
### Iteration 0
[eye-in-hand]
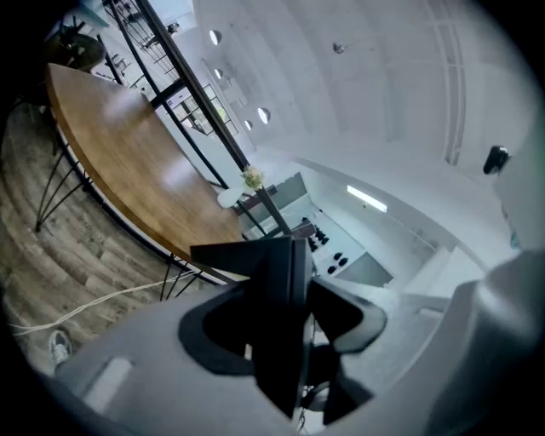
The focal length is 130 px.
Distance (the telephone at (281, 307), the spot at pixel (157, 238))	0.41 m.
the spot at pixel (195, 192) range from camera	0.65 m.
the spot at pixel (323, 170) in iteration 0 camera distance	2.57 m.
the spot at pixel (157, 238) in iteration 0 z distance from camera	0.29 m.

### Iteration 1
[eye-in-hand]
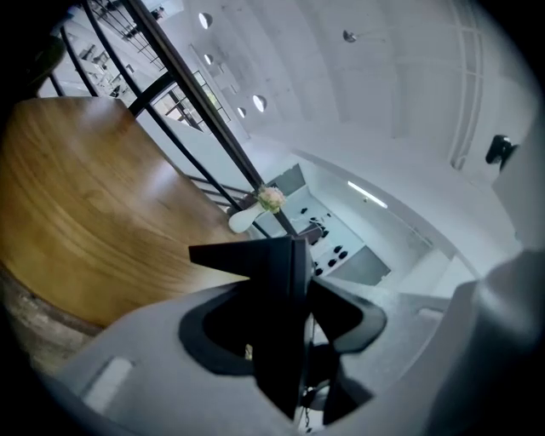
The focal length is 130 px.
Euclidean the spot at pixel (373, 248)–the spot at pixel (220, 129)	4.25 m.
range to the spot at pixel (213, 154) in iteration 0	2.13 m.
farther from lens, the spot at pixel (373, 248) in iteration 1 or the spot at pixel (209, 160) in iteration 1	The spot at pixel (373, 248) in iteration 1.
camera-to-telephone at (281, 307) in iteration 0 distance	0.08 m.
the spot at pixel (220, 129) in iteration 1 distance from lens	0.63 m.
